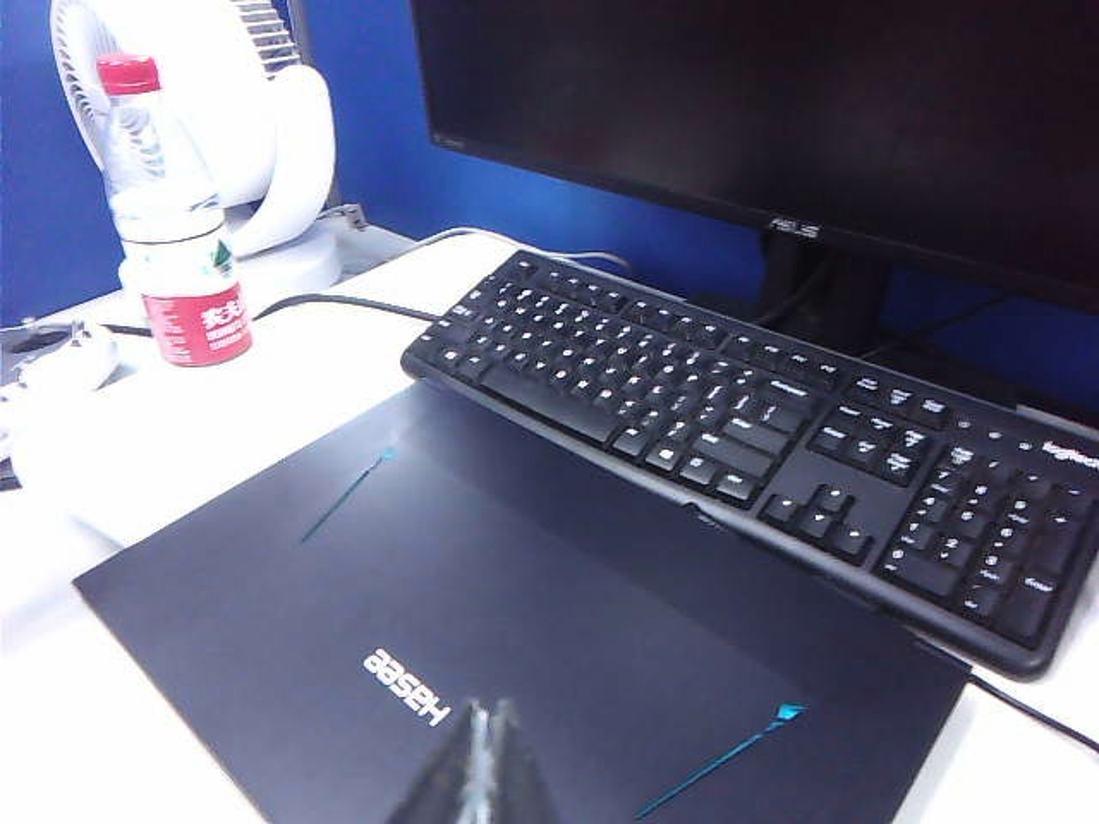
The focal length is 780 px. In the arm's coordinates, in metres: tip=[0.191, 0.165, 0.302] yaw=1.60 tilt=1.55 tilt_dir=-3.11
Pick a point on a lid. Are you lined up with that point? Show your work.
Lid: at (516, 634)
Where the gripper would land if lowered straight down: below the image
Gap right in the image ≈ -0.019 m
Gap up in the image ≈ 0.184 m
Image right, in the arm's axes = (cos(yaw), sin(yaw)) = (cos(1.60), sin(1.60)) = (-0.029, 1.000)
Image up, in the arm's axes = (-sin(yaw), cos(yaw)) = (-1.000, -0.029)
Move = gap right · image right + gap up · image up = -0.019 · (-0.029, 1.000) + 0.184 · (-1.000, -0.029) = (-0.183, -0.024) m
New position = tip + move = (0.191, 0.165) + (-0.183, -0.024) = (0.008, 0.141) m
Length of the move = √((-0.183)² + (-0.024)²) = 0.185 m
Lined up (within 0.02 m)? 0.185 ≥ 0.02, so no
